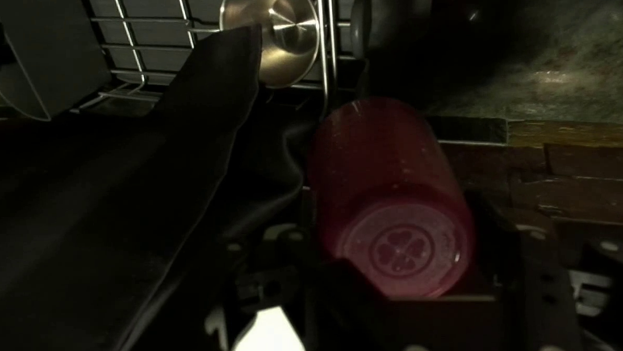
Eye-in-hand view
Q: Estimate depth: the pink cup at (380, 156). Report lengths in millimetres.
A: 147 millimetres
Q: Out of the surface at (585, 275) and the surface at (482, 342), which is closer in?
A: the surface at (482, 342)
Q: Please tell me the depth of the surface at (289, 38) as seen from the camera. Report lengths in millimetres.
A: 353 millimetres
